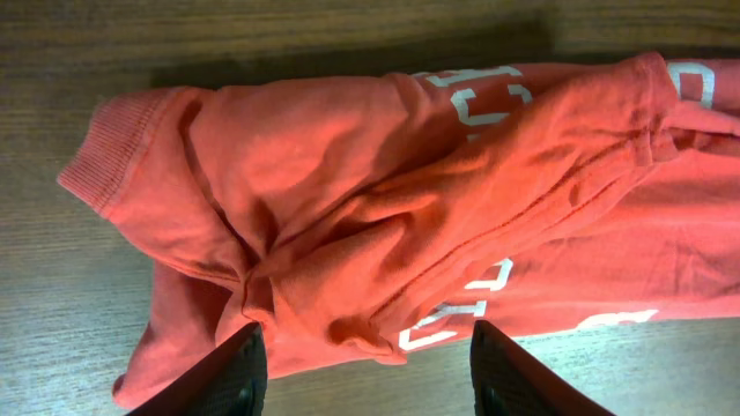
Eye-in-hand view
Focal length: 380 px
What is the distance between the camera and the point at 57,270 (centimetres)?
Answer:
Approximately 18.0cm.
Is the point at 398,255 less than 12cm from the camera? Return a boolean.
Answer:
False
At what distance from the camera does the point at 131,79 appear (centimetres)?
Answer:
Approximately 16.8cm.
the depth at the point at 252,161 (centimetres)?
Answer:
Approximately 14.7cm.
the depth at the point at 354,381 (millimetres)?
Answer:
Approximately 220mm.
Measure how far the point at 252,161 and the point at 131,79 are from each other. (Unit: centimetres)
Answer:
Approximately 7.7cm.
